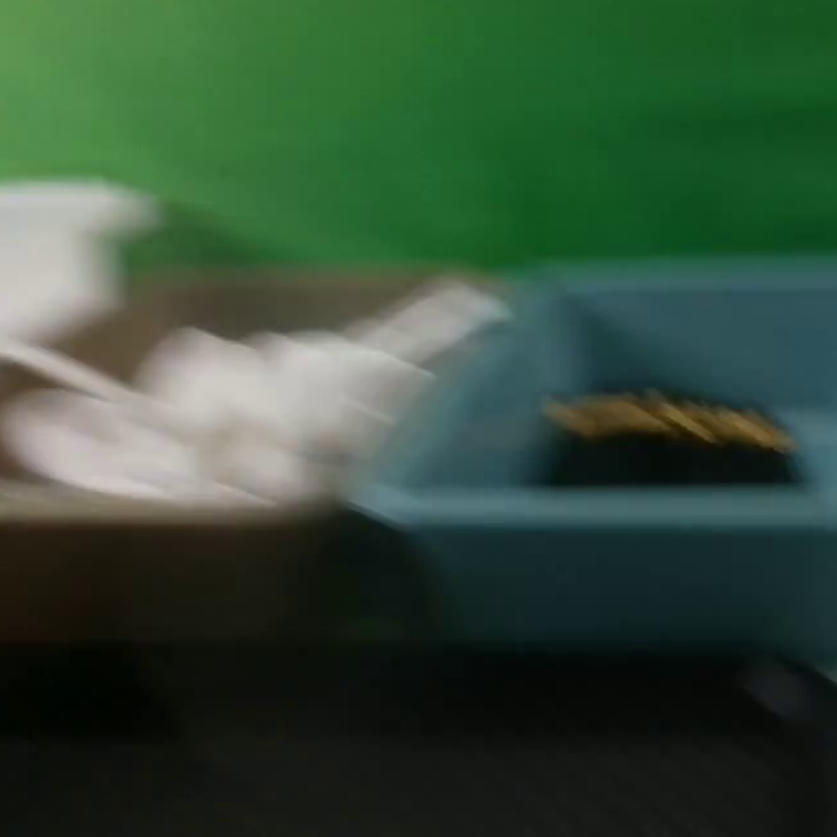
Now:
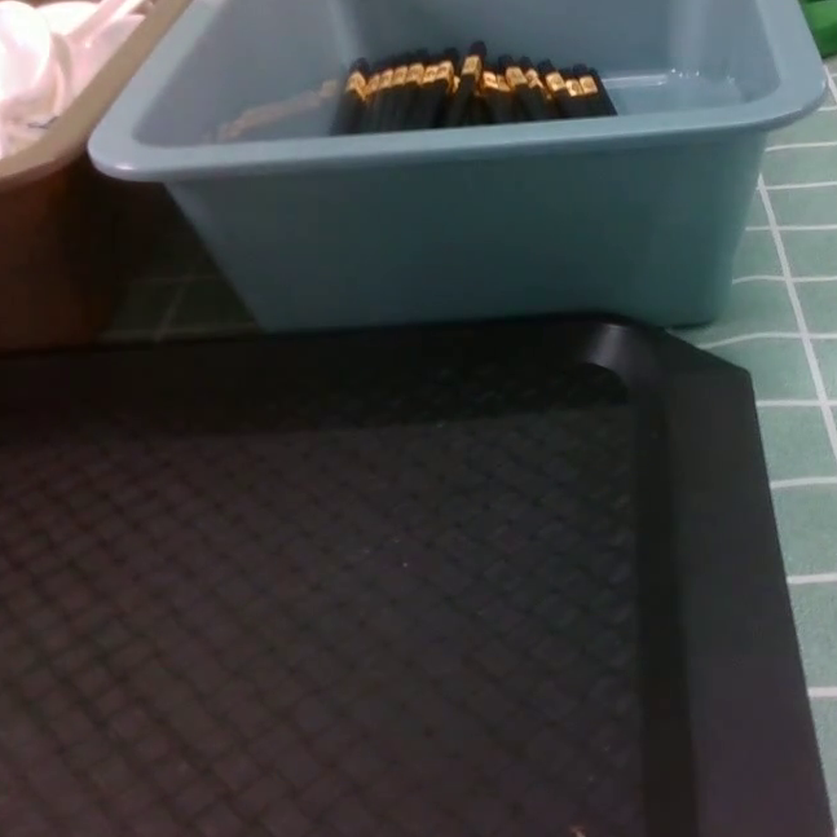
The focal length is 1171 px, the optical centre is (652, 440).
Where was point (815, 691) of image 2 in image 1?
out of view
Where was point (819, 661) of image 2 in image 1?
out of view
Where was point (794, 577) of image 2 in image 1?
out of view
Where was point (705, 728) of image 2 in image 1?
out of view
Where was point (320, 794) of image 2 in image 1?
out of view
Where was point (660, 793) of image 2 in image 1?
out of view
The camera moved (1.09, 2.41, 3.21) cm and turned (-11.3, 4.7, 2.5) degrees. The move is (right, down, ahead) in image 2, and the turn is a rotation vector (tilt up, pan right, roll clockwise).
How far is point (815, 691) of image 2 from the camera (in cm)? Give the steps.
Match in image 1: out of view, so can't triangulate
Depth: about 30.1 cm
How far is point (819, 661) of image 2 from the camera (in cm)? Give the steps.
Match in image 1: out of view, so can't triangulate
Depth: about 30.8 cm
